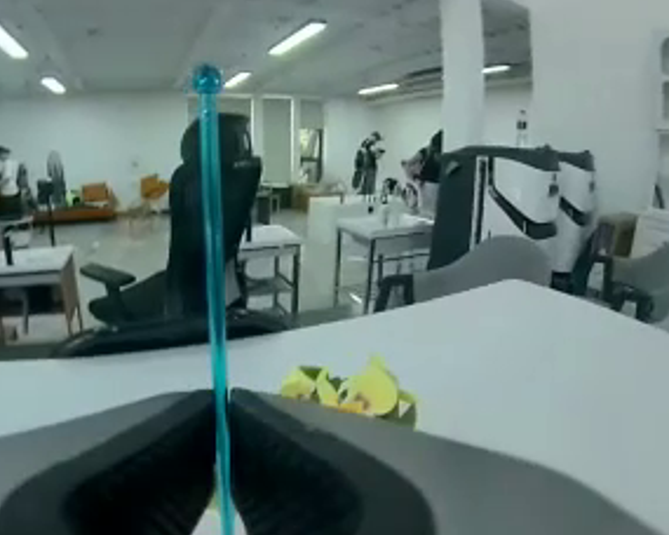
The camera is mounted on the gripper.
Verify: point (346,71) has smaller depth from the camera than point (247,320).
=> No.
Could you work out the distance between point (259,371) and point (353,149)? Reply in plain English.
=> Estimated: 5.24 m.
Can you tell how far point (353,149) is from the camera? Reply in plain English.
=> Estimated at 5.33 m.
From the camera, how far is point (15,123)? Reply in plain English.
=> 3.45 m, roughly.
distance camera point (259,371)
Reply in plain English.
=> Point (259,371) sits about 0.48 m away.
Please determine how far apart point (346,71) and point (247,320) are. Reply in plain English.
=> Somewhere around 5.02 m.
For this image, determine the depth of point (320,62). Reply in plain English.
=> About 4.48 m.
